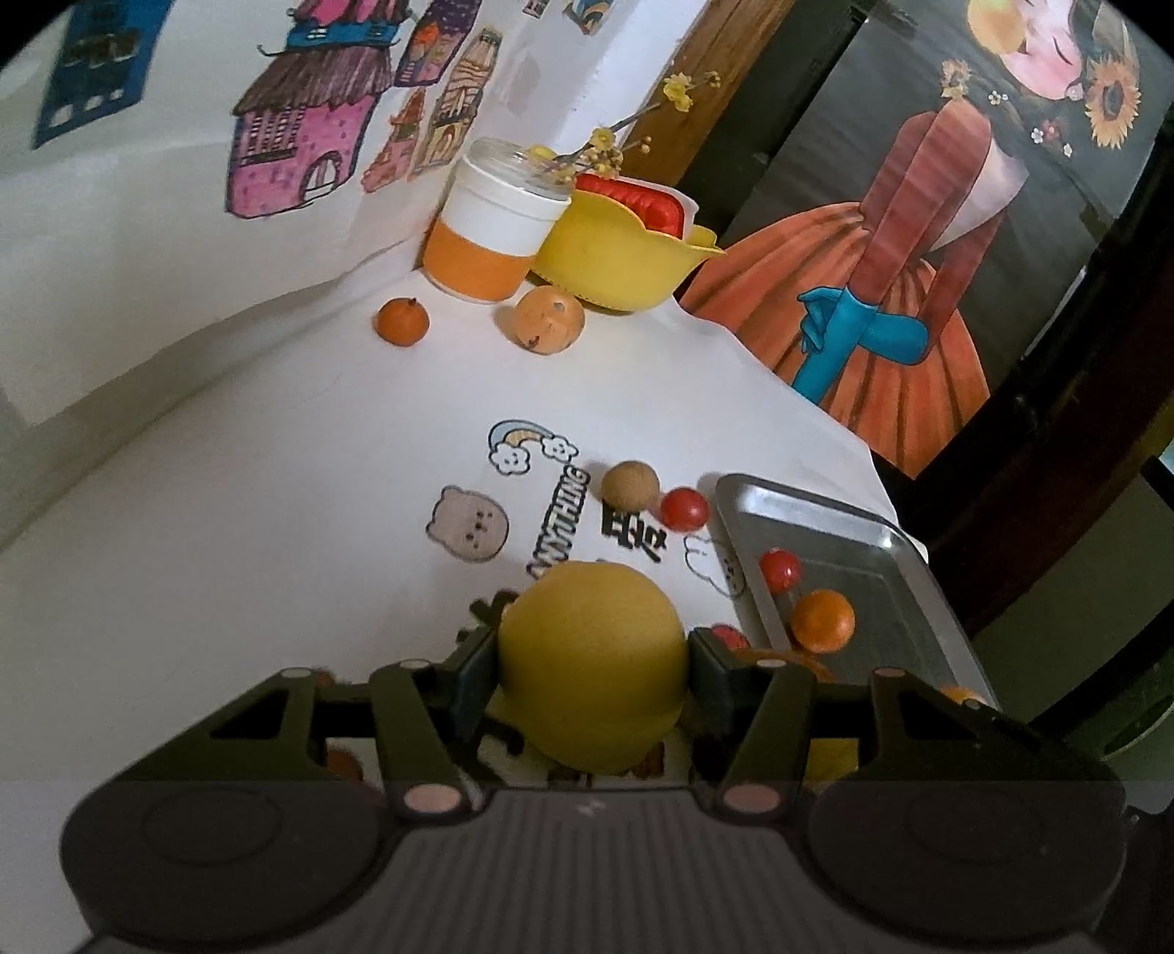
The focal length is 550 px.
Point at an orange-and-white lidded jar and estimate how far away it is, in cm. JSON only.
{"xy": [493, 220], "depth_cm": 31.4}
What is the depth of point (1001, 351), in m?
0.756
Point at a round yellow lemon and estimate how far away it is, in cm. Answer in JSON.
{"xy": [592, 653], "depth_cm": 13.2}
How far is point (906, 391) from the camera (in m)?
0.843
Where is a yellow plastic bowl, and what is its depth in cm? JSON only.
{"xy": [624, 257], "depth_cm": 39.4}
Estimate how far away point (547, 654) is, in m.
0.134
